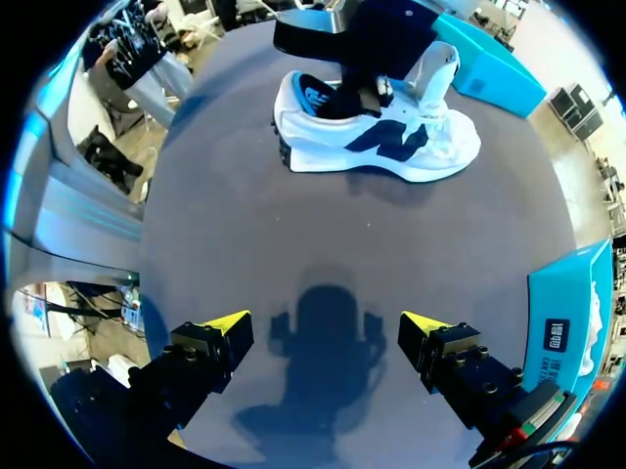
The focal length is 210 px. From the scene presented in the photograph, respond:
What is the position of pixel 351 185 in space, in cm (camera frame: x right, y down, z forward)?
(3.2, -7.0, 25.3)

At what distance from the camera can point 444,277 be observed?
227 mm

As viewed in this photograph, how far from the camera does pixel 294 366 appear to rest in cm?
20.7

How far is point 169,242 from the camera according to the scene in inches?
9.46

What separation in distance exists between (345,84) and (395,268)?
0.209 meters

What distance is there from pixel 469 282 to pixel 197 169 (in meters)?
0.433

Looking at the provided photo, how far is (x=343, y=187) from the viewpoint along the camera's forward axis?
0.829 ft

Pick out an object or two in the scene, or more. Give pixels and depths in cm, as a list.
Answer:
- shoe (372,142): 19.9 cm

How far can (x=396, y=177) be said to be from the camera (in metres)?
0.255

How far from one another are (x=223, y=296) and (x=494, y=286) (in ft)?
1.220

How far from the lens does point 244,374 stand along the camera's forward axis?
20.4cm

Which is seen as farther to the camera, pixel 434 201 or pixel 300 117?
pixel 434 201

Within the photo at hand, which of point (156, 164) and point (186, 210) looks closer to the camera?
point (186, 210)

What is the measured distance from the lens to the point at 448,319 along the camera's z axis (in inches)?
8.46

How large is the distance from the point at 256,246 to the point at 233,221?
0.049 metres

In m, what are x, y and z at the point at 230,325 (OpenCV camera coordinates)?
(-0.047, 0.042, 0.086)

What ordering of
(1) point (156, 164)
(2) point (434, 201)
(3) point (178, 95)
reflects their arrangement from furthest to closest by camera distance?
(3) point (178, 95)
(1) point (156, 164)
(2) point (434, 201)

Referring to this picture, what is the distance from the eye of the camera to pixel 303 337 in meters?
0.215
